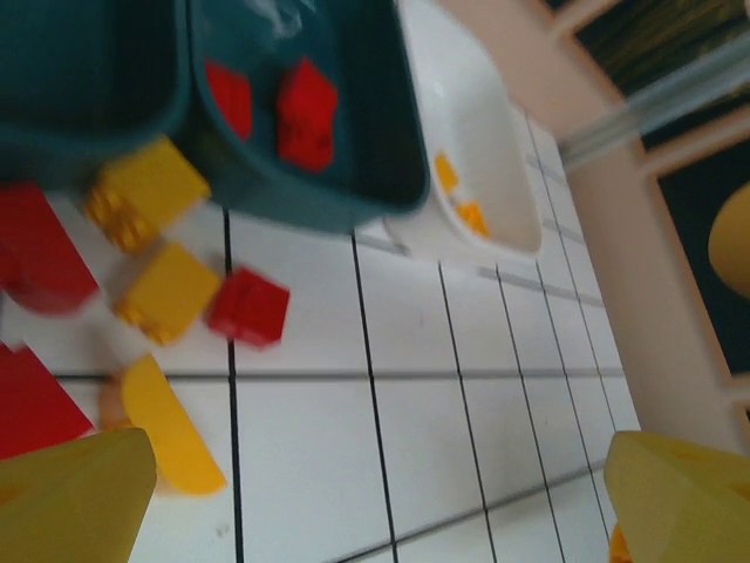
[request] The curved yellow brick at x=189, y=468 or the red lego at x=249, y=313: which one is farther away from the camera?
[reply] the red lego
